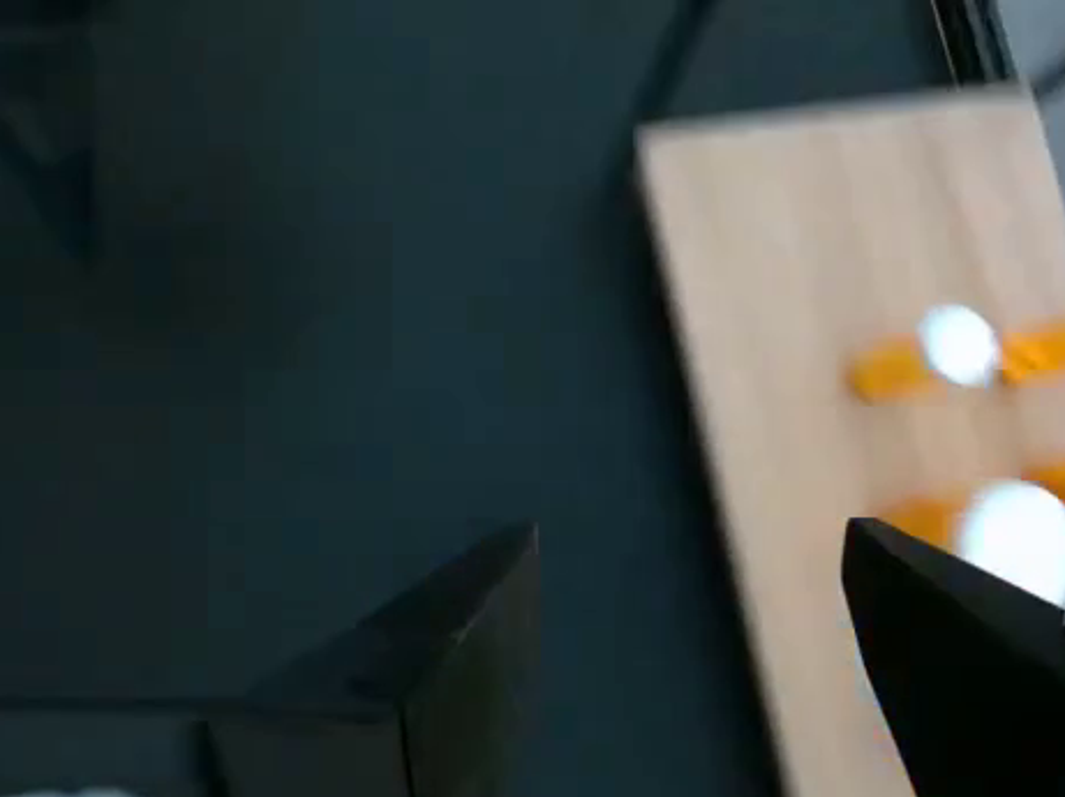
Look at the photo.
Operator: Give me the range from the camera to the white round bottle cap at column 955, row 333. (Unit: centimeters)
Robot: 25.6
Operator: Would you mind estimating how wide the white round bottle cap at column 955, row 333 is, in centimeters?
Robot: 2.8
